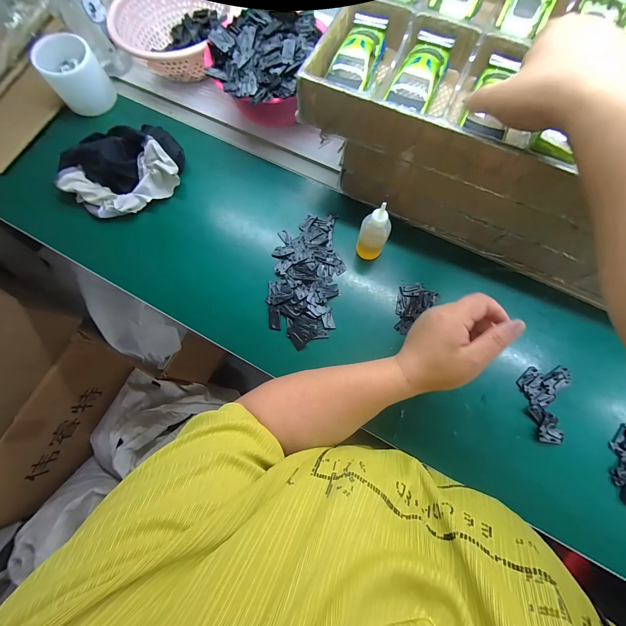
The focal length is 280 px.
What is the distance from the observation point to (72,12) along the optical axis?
423mm

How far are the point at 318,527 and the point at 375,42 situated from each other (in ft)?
1.629

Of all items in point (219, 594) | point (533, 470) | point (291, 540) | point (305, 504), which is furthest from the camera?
point (533, 470)

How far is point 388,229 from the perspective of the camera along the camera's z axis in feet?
1.207

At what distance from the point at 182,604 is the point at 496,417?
37.1cm

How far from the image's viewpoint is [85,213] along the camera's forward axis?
0.436 metres

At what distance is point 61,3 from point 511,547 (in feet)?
2.737

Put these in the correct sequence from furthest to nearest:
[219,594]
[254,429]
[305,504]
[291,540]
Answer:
1. [254,429]
2. [305,504]
3. [291,540]
4. [219,594]

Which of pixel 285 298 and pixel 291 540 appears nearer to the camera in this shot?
pixel 291 540

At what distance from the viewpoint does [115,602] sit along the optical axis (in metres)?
0.128

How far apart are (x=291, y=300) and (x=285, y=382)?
11.8cm

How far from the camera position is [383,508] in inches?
8.71

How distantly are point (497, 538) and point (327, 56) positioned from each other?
0.502 m

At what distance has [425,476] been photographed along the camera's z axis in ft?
0.849

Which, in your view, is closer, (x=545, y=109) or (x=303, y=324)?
(x=545, y=109)

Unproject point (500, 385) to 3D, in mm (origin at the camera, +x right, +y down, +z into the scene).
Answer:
(248, 95, 368)

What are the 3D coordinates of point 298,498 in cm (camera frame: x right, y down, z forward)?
(-1.1, 14.0, 21.1)

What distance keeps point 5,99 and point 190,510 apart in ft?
2.581

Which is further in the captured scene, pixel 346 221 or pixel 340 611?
pixel 346 221

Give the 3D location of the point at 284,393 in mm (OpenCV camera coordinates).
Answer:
(-33, 94, 325)

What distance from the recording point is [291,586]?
15.6cm

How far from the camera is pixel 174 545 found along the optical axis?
0.153m

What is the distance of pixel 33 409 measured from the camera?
0.715m
